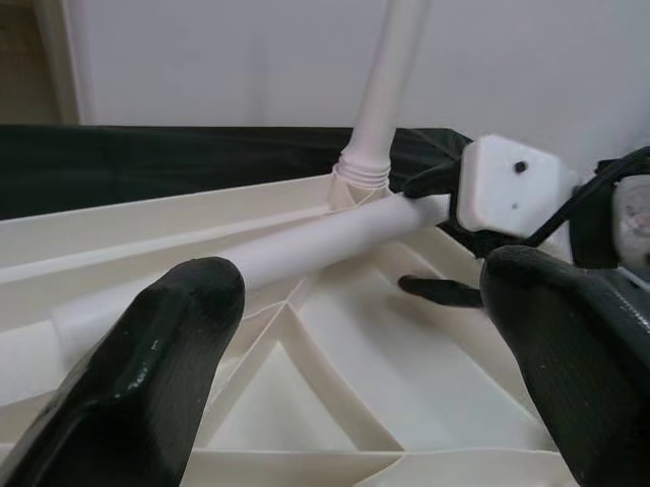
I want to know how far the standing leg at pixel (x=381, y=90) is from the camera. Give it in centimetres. I'd estimate 32.0cm.
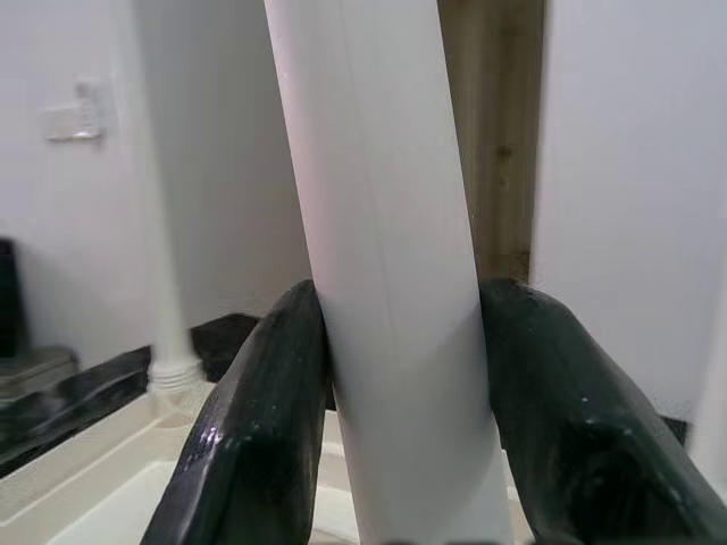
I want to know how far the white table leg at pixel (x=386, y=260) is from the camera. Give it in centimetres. I'd estimate 7.7cm.
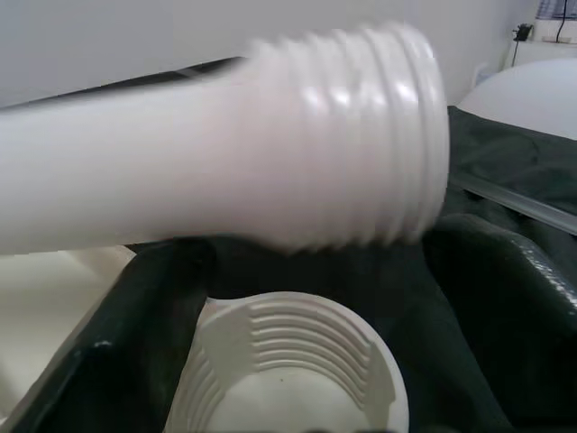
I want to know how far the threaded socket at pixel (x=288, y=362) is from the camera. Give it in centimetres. I'd estimate 12.1cm.
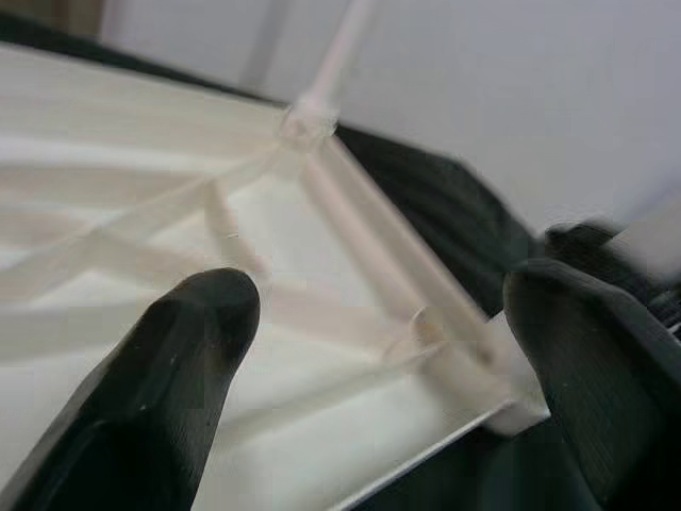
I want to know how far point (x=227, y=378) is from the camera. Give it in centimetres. I'd estimate 8.9cm.
